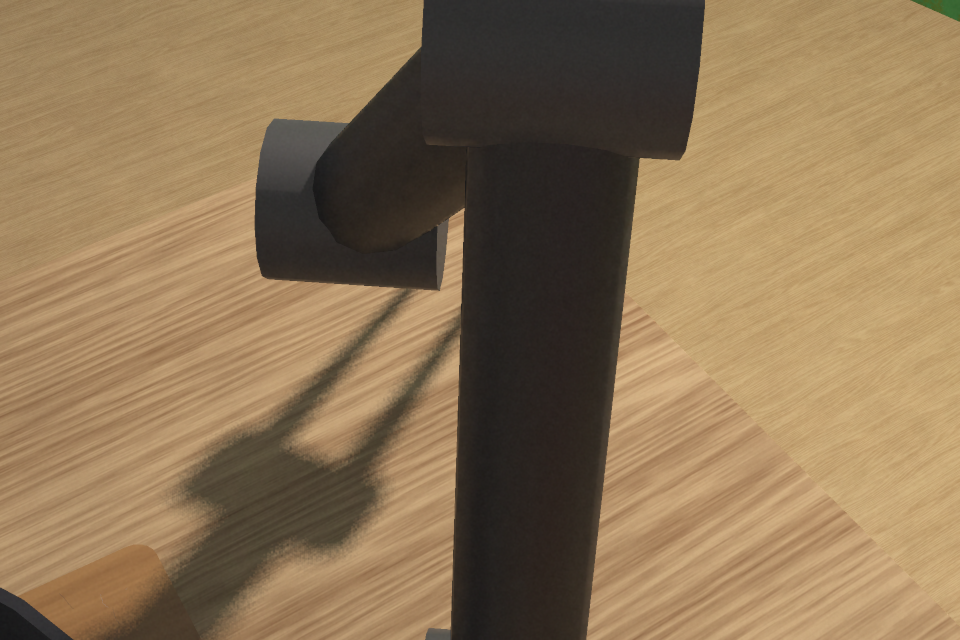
I want to know how far point (574,321) is from the camera.
about 47.3 centimeters
depth from camera for point (412,11)
about 265.4 centimeters
Point (801,20) farther than point (601,182) by?
about 221.2 centimeters
dist point (801,20) to point (601,182)?
about 234.4 centimeters
Range to point (560,323)?
about 47.2 centimeters
What's the distance to point (465,630) from the camera position?
about 57.1 centimeters
